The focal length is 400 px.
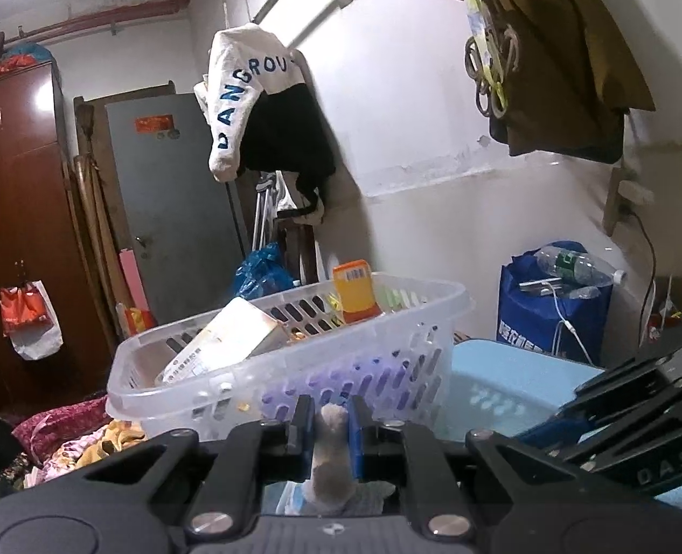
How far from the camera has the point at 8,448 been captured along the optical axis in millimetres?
802

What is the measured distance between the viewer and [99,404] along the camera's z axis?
3.286 ft

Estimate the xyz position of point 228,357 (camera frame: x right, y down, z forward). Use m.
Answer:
(-0.098, 0.069, 0.336)

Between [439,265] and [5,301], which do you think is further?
[5,301]

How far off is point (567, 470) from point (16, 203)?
2.498 meters

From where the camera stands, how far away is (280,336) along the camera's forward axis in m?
0.348

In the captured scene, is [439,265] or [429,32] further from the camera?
[439,265]

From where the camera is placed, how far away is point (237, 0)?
5.731 feet

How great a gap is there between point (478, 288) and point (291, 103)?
0.917 meters

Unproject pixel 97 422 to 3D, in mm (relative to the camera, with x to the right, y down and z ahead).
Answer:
(-714, 411, 966)

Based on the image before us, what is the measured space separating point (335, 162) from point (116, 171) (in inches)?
63.81

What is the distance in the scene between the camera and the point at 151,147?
2316 mm

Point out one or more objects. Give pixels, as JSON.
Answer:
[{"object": "plush toy", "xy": [331, 462]}]

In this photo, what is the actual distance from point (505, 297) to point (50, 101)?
246.2 centimetres

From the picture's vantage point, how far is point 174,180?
2.422m

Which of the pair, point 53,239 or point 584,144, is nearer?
point 584,144

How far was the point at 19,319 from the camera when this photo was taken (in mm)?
1664

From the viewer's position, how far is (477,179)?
0.932 meters
